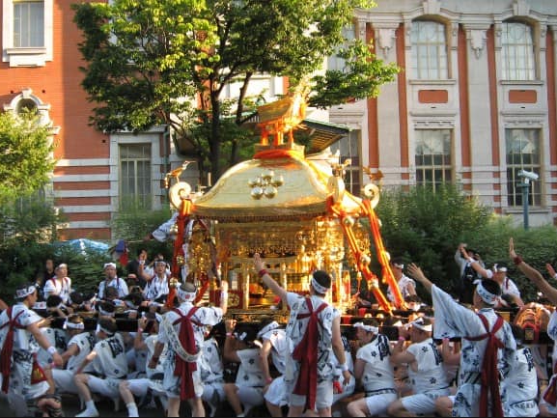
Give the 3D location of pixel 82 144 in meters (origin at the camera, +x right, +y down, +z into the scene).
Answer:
(-6.92, -2.28, 24.56)

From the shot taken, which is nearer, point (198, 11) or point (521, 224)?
point (198, 11)

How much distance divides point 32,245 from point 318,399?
1470cm

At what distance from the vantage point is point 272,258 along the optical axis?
420 inches

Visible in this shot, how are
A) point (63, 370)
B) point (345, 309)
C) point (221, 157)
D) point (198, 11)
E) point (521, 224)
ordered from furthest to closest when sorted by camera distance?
point (521, 224)
point (221, 157)
point (198, 11)
point (345, 309)
point (63, 370)

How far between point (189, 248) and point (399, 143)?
16.8 m

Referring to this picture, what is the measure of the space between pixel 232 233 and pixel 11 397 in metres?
4.71

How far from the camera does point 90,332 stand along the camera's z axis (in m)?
9.31

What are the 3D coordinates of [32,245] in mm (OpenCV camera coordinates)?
(-6983, 1041, 19710)

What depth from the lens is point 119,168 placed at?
2473 cm

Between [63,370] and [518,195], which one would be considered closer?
[63,370]

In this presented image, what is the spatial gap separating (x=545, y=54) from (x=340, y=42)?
14030 mm

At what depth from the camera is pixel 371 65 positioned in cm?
1746

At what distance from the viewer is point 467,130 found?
27.0 meters

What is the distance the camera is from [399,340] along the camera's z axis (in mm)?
8636

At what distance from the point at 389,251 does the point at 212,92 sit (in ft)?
22.2

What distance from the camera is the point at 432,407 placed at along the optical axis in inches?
305

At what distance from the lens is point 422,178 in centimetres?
2688

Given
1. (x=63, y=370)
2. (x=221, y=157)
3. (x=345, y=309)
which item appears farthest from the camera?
(x=221, y=157)

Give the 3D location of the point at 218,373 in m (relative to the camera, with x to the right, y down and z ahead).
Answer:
(-0.76, 2.09, 8.88)

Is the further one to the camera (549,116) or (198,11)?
(549,116)

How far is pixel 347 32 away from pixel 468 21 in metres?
4.80

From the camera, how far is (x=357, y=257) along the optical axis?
399 inches
